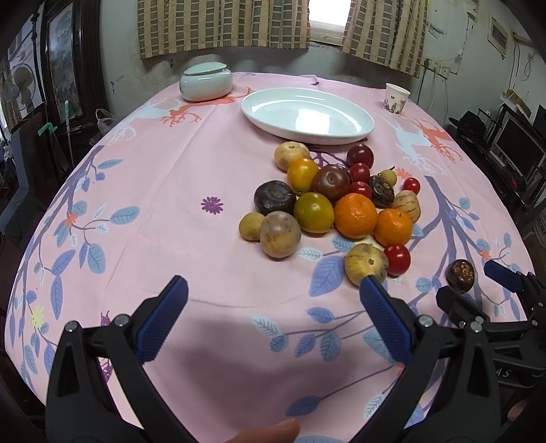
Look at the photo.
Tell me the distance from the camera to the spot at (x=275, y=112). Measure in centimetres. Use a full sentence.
The distance from the camera to the spot at (x=275, y=112) is 38.1cm.

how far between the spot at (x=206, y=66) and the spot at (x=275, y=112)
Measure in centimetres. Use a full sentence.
A string stretched from the spot at (x=206, y=66) to the spot at (x=275, y=112) would measure 23.2cm.

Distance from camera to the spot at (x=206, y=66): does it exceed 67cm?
No.

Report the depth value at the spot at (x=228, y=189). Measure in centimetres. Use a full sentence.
The range from the camera to the spot at (x=228, y=189) is 24.7cm.

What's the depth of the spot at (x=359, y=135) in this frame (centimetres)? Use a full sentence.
Relative to the camera, the spot at (x=359, y=135) sits at a depth of 28.8cm.

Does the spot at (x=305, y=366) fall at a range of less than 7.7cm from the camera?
No.

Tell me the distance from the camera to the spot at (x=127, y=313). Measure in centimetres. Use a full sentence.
The spot at (x=127, y=313) is at a depth of 13.7cm.

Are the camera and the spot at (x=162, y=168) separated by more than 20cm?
Yes.

